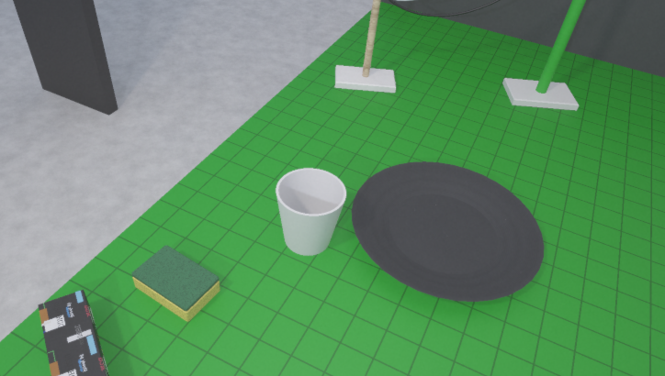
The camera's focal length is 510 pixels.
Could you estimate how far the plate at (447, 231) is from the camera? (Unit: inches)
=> 28.6 inches.
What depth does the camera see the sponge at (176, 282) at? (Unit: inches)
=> 23.2 inches.
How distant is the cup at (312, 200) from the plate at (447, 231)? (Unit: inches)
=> 7.8 inches.
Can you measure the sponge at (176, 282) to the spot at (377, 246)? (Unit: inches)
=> 10.2 inches.
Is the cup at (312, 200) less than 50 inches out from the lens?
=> Yes.
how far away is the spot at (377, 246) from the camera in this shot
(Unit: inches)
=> 26.7 inches.
